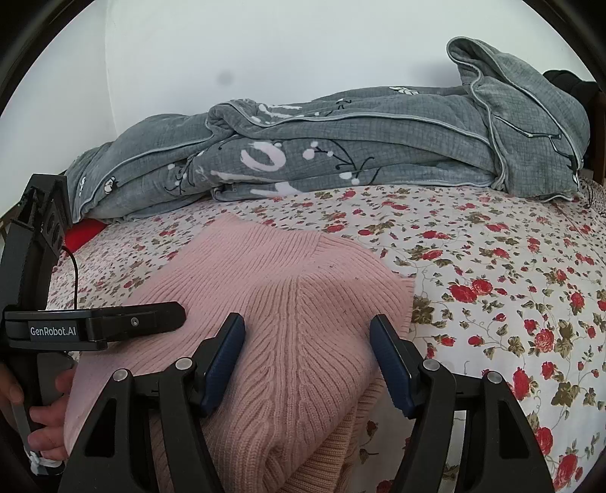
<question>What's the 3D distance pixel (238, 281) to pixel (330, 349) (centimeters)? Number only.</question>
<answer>8.9</answer>
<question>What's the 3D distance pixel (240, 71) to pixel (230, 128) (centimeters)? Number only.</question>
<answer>36.0</answer>
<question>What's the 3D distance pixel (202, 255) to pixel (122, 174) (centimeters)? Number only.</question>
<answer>55.3</answer>
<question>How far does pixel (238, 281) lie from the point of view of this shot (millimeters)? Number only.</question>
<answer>159</answer>
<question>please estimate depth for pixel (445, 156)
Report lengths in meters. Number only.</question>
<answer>0.339</answer>
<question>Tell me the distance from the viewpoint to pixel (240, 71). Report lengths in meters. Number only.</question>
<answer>0.596</answer>
